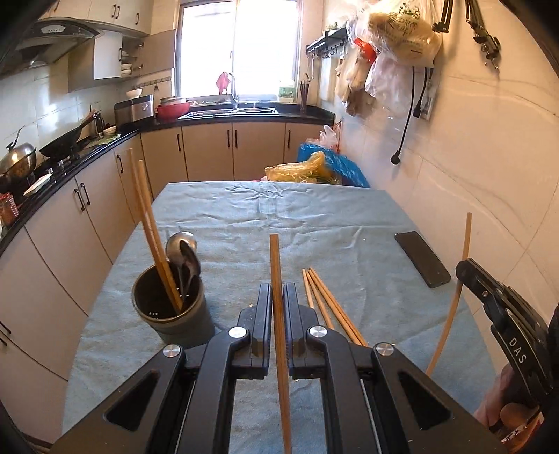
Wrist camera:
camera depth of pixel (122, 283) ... 11.9 inches.
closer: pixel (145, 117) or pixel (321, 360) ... Pixel (321, 360).
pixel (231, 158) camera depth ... 58.8 inches.
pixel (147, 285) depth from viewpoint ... 8.3 inches.
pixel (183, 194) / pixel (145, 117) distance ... 47.8 inches.
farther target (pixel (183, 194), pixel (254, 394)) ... Pixel (183, 194).
